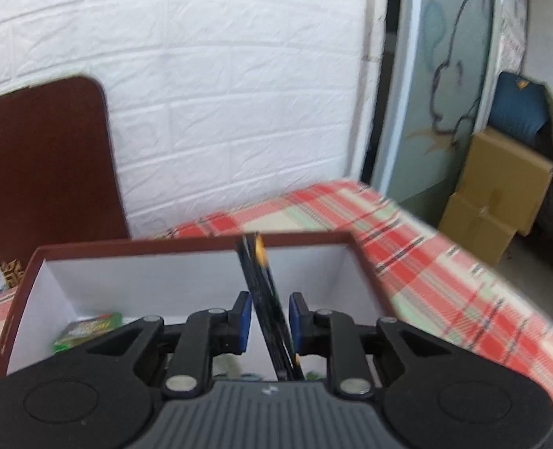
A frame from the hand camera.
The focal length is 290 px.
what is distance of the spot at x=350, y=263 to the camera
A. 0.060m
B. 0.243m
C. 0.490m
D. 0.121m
B
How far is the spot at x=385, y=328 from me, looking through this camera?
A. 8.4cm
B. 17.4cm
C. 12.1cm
A
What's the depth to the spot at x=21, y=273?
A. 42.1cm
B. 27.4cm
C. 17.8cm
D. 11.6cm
B
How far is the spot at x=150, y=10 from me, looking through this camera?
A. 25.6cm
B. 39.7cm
A
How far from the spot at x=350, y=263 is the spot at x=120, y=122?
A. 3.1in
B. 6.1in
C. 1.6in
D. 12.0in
D
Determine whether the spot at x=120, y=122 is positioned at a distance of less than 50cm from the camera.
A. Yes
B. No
A
